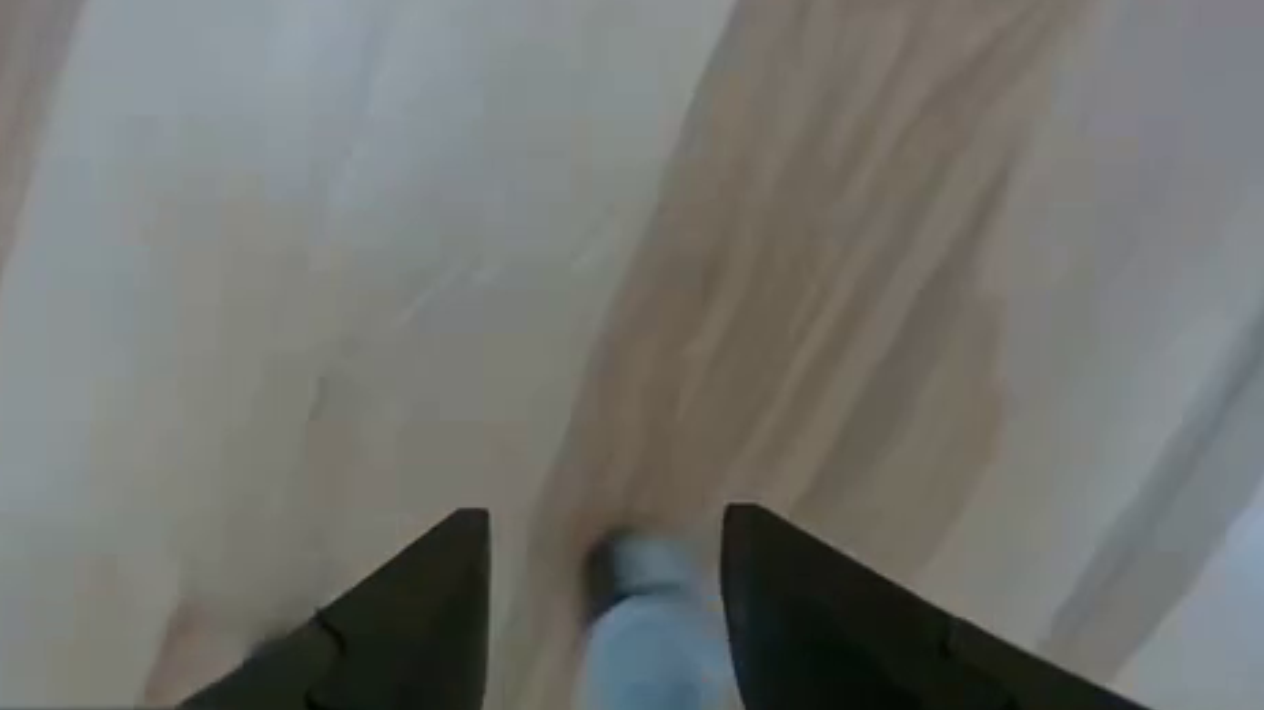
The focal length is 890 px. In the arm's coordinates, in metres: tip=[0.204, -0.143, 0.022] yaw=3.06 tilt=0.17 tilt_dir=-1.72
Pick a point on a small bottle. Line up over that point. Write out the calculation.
Small bottle: at (656, 673)
Spot straight below the gripper: (595, 476)
Gap right in the picture ≈ 0.010 m
Gap up in the picture ≈ -0.030 m
Picture right, in the arm's axes = (cos(yaw), sin(yaw)) = (cos(3.06), sin(3.06)) = (-0.997, 0.082)
Picture up, in the arm's axes = (-sin(yaw), cos(yaw)) = (-0.082, -0.997)
Move = gap right × picture right + gap up × picture up = 0.010 × (-0.997, 0.082) + (-0.030) × (-0.082, -0.997) = (-0.008, 0.031) m
New position = tip + move = (0.204, -0.143) + (-0.008, 0.031) = (0.196, -0.112) m
Length of the move = √((-0.008)² + 0.031²) = 0.032 m
Lined up before moving (within 0.02 m)? 0.032 ≥ 0.02, so no
